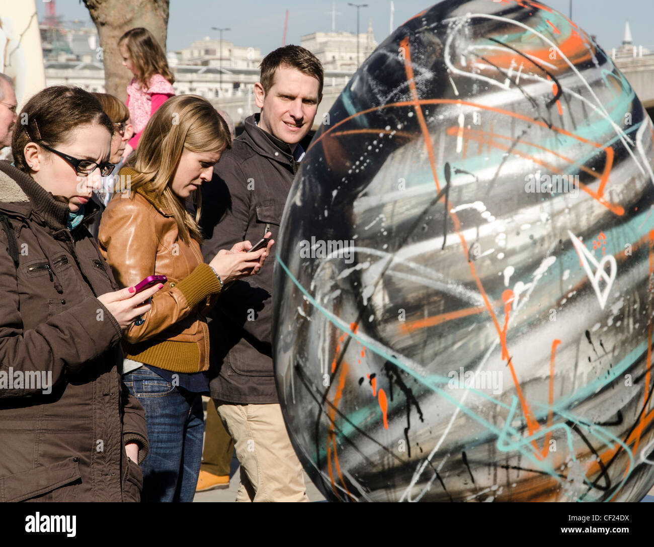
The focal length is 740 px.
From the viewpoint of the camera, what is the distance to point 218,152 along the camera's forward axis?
2.80 metres

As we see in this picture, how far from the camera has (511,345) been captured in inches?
62.0

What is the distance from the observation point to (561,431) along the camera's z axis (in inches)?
63.9

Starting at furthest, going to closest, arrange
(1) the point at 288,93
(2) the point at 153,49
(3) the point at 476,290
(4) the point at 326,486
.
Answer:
(2) the point at 153,49 → (1) the point at 288,93 → (4) the point at 326,486 → (3) the point at 476,290

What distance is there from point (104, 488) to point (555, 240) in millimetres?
1396

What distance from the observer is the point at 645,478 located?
184cm

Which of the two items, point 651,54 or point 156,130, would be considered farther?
point 651,54

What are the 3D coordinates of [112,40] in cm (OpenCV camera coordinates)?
(-199, -217, 691)

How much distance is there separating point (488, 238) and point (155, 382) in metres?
1.58

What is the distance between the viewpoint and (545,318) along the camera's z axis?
1.57 m

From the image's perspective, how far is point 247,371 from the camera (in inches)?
116

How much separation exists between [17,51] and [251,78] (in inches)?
2193

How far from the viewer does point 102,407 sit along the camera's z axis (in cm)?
213

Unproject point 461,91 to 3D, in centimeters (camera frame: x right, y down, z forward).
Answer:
(30, -41, 167)

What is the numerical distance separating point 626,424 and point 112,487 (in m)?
1.38

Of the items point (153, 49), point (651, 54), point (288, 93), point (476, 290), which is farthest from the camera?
point (651, 54)

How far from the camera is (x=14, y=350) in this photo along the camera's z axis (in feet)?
6.10

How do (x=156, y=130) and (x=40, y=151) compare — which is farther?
(x=156, y=130)

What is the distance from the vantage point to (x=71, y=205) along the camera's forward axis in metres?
2.13

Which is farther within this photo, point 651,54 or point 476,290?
point 651,54

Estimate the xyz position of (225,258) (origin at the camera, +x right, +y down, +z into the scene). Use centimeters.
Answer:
(-37, -6, 268)

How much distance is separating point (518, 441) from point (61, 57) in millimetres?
72184

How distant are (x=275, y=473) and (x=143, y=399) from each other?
0.62m
